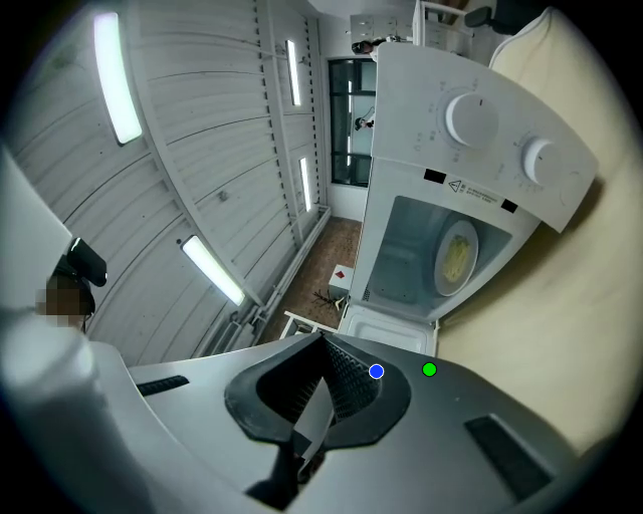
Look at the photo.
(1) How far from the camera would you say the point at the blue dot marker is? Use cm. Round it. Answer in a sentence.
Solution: That's 6 centimetres.
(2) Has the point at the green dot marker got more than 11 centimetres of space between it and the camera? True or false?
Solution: False.
